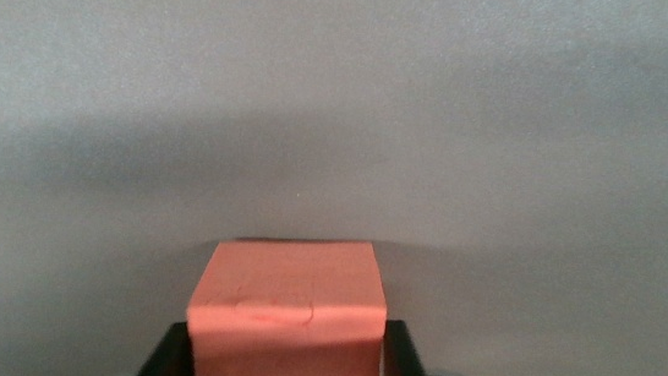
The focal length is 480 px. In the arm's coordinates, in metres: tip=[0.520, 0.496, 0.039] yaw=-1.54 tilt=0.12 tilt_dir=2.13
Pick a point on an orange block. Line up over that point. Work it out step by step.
Orange block: pixel (288, 363)
Going straight down, the gripper lands at: (288, 339)
Gap right in the picture: about 0.003 m
Gap up in the picture: about 0.005 m, ignoring height (the point only appears below the landing spot because of the viewpoint)
Picture right, in the arm's axes = (cos(yaw), sin(yaw)) = (cos(-1.54), sin(-1.54)) = (0.031, -1.000)
Picture up, in the arm's axes = (-sin(yaw), cos(yaw)) = (1.000, 0.031)
Move = gap right * picture right + gap up * picture up = 0.003 * (0.031, -1.000) + 0.005 * (1.000, 0.031) = (0.005, -0.003) m
Goal = tip + move = (0.520, 0.496) + (0.005, -0.003) = (0.525, 0.493) m
Distance to move = sqrt(0.005^2 + (-0.003)^2) = 0.006 m
Lined up before moving (within 0.02 m)? 0.006 < 0.02, so yes
